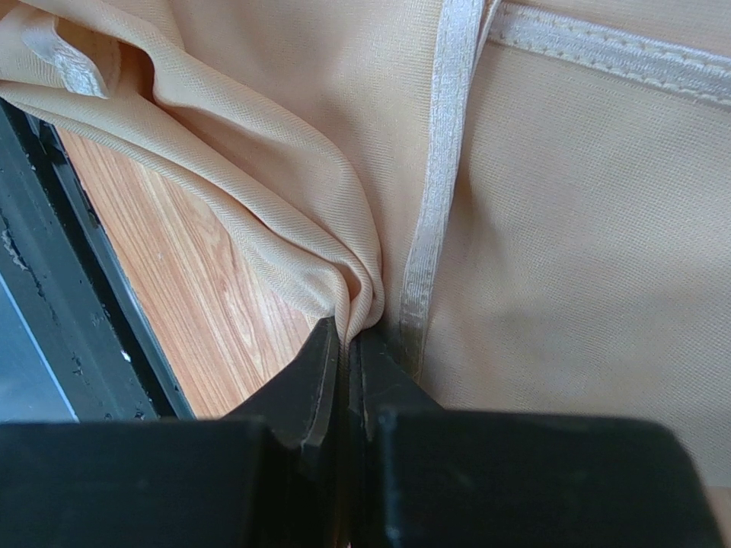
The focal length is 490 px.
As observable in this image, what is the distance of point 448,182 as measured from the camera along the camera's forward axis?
0.121 meters

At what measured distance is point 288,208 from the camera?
0.422 ft

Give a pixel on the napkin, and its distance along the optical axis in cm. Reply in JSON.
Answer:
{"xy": [350, 332], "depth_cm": 12.6}

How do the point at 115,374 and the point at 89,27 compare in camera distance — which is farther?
the point at 115,374

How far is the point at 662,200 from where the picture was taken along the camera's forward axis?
10.3 cm

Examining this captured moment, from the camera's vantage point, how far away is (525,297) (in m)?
0.126

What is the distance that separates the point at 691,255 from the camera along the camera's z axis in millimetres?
103

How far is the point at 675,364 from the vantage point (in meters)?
0.113

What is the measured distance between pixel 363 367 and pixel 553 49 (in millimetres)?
76

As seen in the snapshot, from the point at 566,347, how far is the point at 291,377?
72mm

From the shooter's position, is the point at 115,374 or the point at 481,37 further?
the point at 115,374

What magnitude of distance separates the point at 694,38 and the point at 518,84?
1.23 inches

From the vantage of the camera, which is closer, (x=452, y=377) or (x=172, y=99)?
(x=172, y=99)

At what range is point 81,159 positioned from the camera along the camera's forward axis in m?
0.222

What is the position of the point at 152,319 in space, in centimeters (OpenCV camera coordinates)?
(-10.7, 2.3, 24.0)

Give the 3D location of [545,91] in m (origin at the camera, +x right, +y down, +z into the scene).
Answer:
(0.038, -0.039, 0.105)

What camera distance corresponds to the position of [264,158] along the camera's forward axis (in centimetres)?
13.0

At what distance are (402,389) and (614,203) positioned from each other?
6.2 cm
